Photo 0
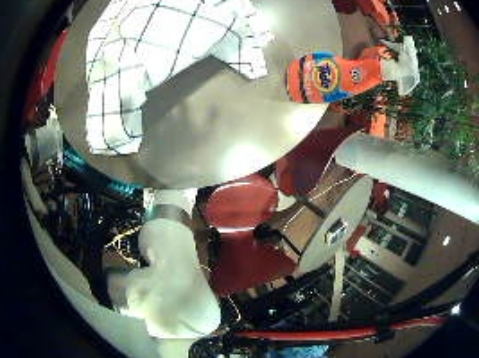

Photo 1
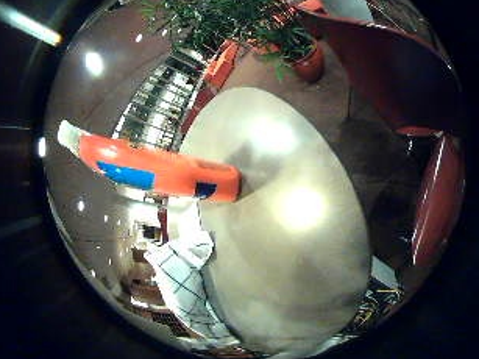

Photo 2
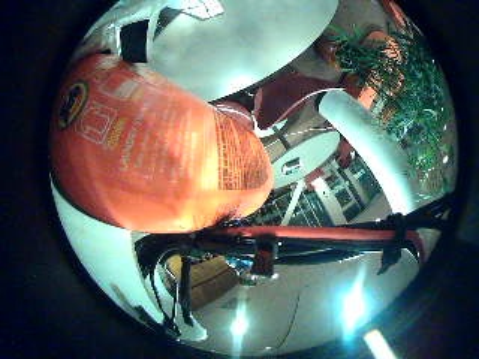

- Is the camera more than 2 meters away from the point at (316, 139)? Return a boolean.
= false
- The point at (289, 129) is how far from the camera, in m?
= 2.485
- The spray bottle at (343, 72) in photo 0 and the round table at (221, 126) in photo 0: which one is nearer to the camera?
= spray bottle
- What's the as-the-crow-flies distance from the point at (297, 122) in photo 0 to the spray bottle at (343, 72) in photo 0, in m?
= 0.195
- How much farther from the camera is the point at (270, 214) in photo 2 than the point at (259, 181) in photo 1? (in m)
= 4.611
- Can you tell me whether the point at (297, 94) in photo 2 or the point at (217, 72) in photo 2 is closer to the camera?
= point at (217, 72) in photo 2
